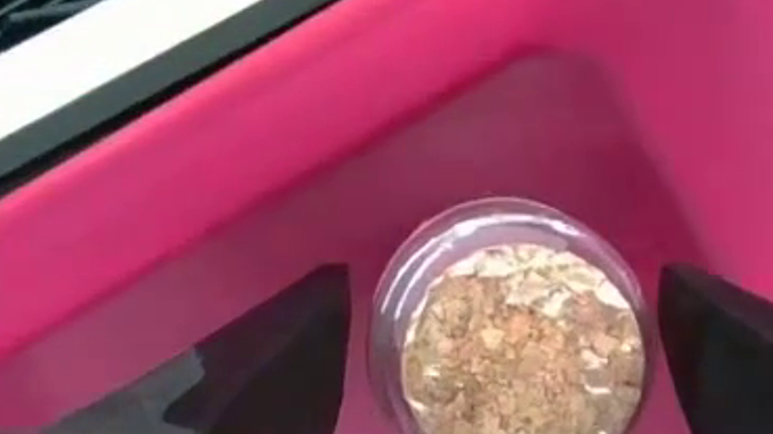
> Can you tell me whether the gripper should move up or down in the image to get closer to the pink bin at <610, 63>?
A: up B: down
A
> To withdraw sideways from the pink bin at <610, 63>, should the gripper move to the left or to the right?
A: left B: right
A
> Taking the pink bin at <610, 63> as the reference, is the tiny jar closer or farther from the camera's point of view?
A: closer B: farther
A
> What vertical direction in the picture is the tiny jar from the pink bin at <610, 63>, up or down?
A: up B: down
B
